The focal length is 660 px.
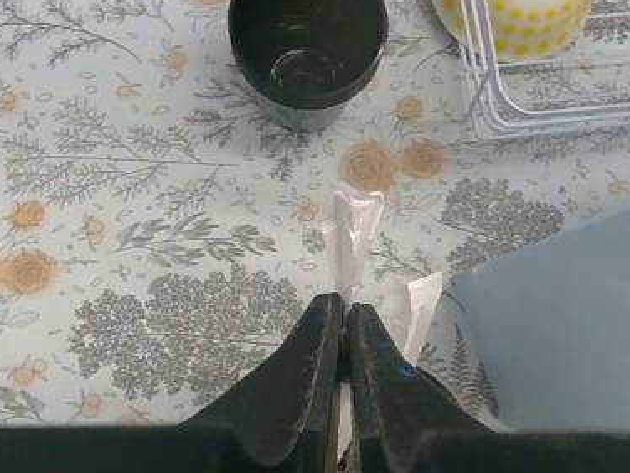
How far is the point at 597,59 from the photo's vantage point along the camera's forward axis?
49.2 centimetres

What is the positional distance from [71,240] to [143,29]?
0.158 meters

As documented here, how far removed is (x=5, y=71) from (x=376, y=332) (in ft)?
1.428

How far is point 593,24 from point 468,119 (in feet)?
0.430

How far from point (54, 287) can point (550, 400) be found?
32.0cm

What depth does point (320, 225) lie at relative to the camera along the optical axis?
0.462 meters

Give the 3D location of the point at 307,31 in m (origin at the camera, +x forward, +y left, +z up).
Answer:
(0.433, 0.004, 0.135)

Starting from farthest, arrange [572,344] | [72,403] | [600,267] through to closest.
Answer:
1. [72,403]
2. [572,344]
3. [600,267]

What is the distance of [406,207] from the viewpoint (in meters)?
0.467

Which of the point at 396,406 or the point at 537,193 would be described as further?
the point at 537,193

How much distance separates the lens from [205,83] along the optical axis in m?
0.472

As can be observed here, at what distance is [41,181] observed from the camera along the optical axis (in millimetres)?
456

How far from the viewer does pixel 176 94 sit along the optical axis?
47.0 cm

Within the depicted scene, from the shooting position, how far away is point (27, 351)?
43.9cm

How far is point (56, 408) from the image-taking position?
0.435 m

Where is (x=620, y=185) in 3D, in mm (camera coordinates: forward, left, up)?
(479, -229, 38)
